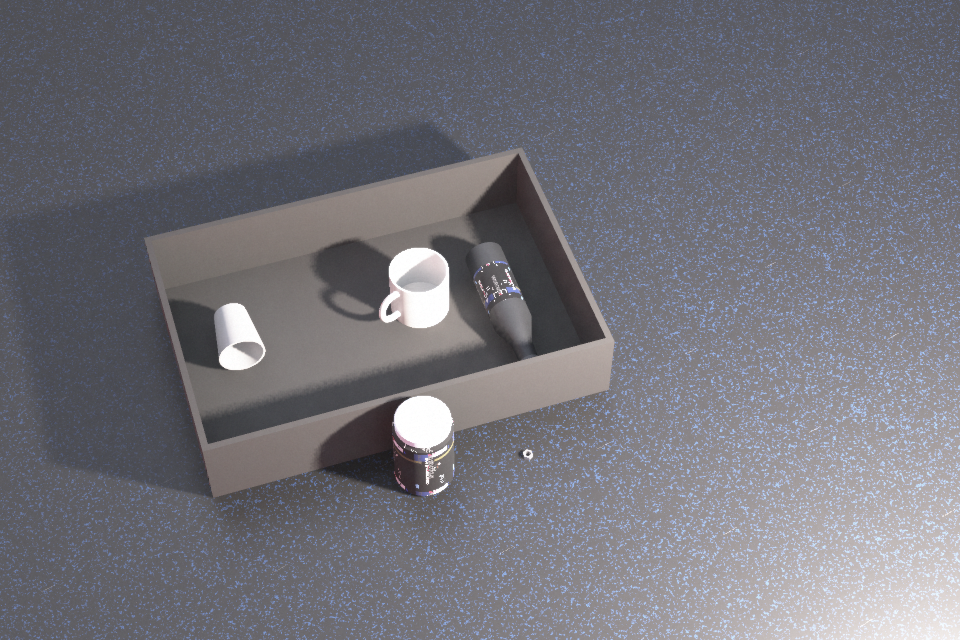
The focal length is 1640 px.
From this vantage point, how far off is the cup located at (237, 338) (m)?
The cup located at (237, 338) sits about 2.41 m away.

Work out how far the surface at (233, 261) is from the camera's viewpoint. (in m)
I'd say 2.55 m.

Find the depth of the bottle located at (501, 297). (in m)
2.47 m or so.

What depth does the camera see the mug located at (417, 288) at (m)?
Looks like 2.55 m.

Distance of the surface at (643, 521) from the lens (m)?
Roughly 2.31 m.

